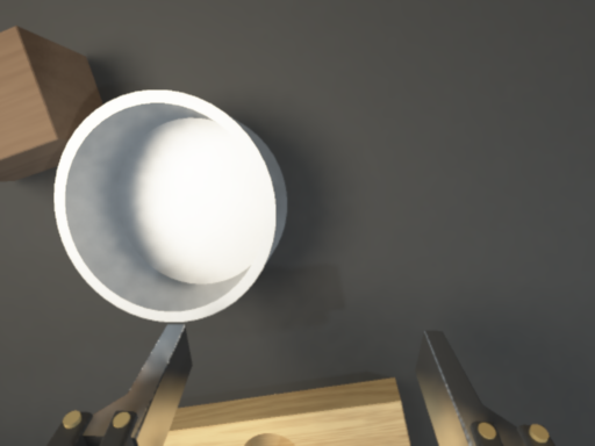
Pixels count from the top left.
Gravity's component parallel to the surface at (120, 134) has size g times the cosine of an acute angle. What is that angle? 2 degrees
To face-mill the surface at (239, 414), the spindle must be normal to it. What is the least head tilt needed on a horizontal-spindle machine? 0 degrees
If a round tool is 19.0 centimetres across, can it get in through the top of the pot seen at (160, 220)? nope
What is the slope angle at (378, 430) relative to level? 0 degrees
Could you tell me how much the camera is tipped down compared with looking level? 79 degrees
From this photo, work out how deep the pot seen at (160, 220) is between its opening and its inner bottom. 3.7 centimetres
